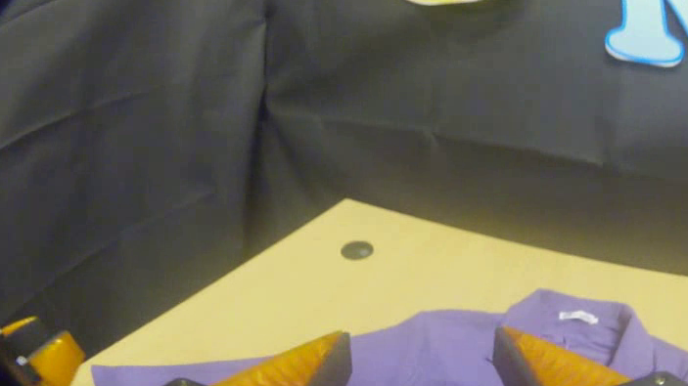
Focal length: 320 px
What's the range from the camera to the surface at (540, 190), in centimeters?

approx. 40.7 cm

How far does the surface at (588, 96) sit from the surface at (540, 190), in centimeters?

approx. 18.0 cm

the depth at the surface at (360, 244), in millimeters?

approx. 500 mm

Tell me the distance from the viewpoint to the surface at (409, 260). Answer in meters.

approx. 0.449 m

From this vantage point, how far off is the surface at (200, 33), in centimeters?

approx. 71.5 cm

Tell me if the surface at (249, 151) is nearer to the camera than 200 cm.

yep

